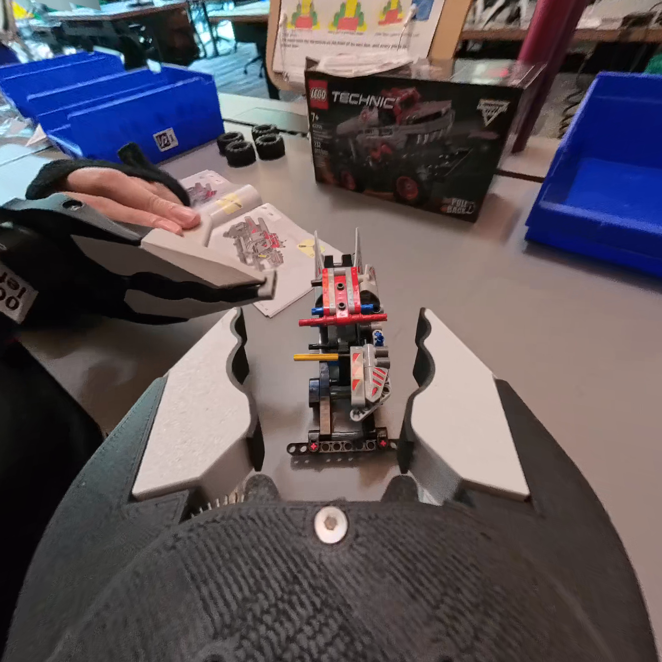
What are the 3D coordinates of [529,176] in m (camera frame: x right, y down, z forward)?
(0.310, -0.242, 0.433)

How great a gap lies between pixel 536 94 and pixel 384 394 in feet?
1.808

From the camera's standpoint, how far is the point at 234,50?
14.163ft

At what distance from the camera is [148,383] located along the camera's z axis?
10.06 inches

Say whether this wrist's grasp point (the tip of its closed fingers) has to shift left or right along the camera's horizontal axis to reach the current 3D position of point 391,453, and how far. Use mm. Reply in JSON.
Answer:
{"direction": "right", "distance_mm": 45}

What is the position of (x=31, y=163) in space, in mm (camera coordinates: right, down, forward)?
(-640, -359, 594)

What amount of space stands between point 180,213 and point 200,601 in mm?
188

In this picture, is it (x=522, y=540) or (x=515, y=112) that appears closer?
(x=522, y=540)

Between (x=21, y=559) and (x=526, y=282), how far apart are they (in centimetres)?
49.0

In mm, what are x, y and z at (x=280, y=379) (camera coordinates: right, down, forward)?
(-45, 43, 250)

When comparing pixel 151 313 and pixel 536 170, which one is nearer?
pixel 151 313

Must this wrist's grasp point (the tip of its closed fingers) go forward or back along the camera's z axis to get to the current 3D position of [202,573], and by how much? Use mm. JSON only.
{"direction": "back", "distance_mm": 109}

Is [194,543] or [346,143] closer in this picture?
[194,543]

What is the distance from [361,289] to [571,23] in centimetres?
51.2

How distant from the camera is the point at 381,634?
0.038 m

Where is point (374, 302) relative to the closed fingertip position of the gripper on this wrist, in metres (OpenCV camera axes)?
(0.030, -0.006, 0.041)

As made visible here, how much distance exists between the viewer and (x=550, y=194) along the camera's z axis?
39.5cm

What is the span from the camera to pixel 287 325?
0.938 ft

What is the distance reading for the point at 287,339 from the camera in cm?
27.5

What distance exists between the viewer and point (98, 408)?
9.57 inches

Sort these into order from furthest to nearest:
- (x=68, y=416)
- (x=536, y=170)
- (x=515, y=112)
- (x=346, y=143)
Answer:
1. (x=536, y=170)
2. (x=346, y=143)
3. (x=515, y=112)
4. (x=68, y=416)

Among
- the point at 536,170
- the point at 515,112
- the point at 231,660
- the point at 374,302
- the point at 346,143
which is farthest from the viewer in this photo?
the point at 536,170

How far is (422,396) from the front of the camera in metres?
0.080

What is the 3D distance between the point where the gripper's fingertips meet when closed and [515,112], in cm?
29.8

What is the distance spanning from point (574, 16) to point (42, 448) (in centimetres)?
75.9

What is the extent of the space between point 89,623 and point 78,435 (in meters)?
0.290

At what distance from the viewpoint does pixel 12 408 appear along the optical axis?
231 millimetres
